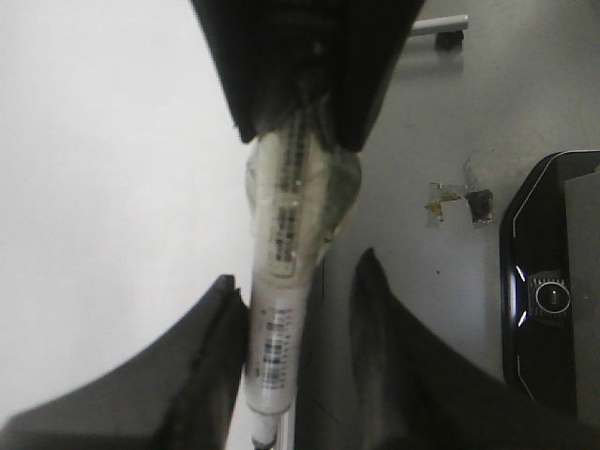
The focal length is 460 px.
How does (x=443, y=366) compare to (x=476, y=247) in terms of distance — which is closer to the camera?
(x=443, y=366)

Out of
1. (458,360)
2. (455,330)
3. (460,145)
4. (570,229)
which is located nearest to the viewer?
(458,360)

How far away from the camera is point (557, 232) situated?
2.634 ft

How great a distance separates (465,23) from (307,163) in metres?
1.060

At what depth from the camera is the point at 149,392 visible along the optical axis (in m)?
0.067

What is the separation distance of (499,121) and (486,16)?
0.837ft

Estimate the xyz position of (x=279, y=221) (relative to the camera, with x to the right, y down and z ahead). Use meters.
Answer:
(-0.005, 0.004, 0.100)

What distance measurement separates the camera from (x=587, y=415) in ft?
2.202

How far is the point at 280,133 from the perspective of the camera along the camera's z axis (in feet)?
0.305

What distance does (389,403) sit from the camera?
0.074m

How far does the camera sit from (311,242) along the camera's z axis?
104mm

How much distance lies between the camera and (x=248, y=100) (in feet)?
0.312

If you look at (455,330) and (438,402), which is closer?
(438,402)

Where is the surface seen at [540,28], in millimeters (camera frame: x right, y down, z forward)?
(519, -380, 1005)

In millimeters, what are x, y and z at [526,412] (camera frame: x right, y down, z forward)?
(32, 30, 66)

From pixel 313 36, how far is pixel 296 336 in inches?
2.85

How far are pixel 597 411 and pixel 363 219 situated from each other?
1.787 feet

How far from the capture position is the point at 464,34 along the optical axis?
106.0cm

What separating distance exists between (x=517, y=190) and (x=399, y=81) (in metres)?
0.366

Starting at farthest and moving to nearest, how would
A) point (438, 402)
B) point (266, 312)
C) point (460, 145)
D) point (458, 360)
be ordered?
point (460, 145) > point (266, 312) > point (458, 360) > point (438, 402)

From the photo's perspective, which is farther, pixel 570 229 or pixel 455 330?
pixel 455 330

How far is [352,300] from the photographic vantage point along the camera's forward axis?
112 mm

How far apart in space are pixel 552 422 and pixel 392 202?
0.979 meters
